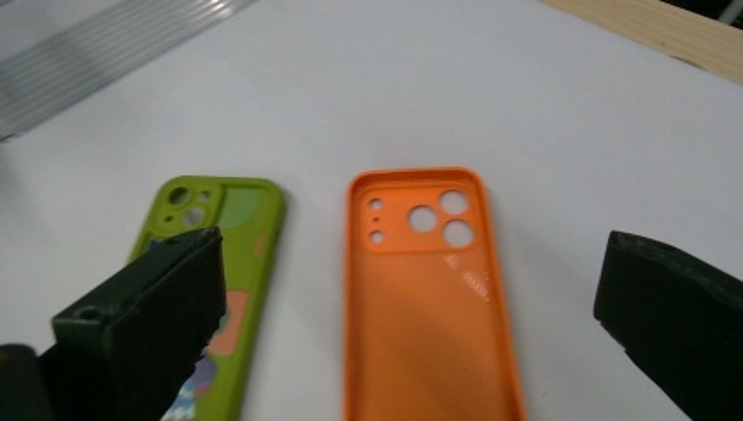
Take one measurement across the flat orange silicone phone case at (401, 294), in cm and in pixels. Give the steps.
True size ≈ 7.6 cm
Edge pixels: (346, 294), (503, 294)
Size in pixels = 503 - 346 = 157 px
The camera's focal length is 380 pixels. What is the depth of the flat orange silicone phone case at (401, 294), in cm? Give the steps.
Distance from the camera = focal length * true size / size in pixels = 380 * 7.6 / 157 = 18.4 cm
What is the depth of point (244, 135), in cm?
25.2
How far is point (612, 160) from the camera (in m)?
0.22
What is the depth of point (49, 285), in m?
0.21
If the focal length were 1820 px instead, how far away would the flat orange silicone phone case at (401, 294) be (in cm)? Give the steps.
Distance from the camera = focal length * true size / size in pixels = 1820 * 7.6 / 157 = 88.1 cm
